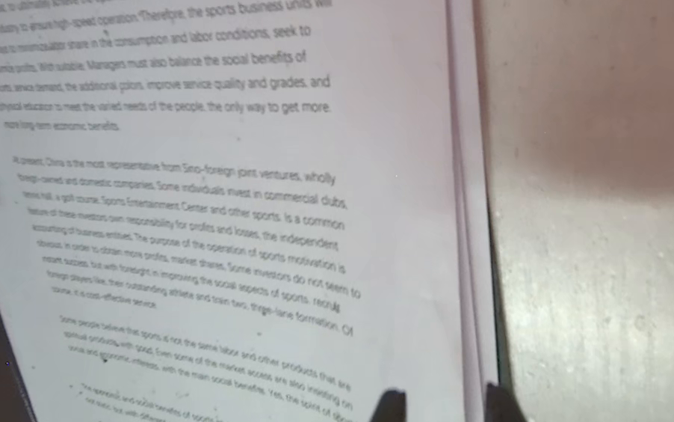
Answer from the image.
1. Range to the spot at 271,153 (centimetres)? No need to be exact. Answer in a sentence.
The spot at 271,153 lies at roughly 16 centimetres from the camera.
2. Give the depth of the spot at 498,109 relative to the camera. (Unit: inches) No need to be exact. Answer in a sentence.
The range from the camera to the spot at 498,109 is 4 inches.
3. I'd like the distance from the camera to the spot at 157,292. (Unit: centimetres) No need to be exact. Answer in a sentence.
The distance between the lens and the spot at 157,292 is 21 centimetres.
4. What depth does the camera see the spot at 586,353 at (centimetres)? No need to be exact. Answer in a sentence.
The spot at 586,353 appears at a camera distance of 13 centimetres.
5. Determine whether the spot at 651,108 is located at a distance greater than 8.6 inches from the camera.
no
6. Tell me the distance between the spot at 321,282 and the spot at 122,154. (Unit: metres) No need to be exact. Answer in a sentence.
The 3D distance between the spot at 321,282 and the spot at 122,154 comes to 0.08 metres.
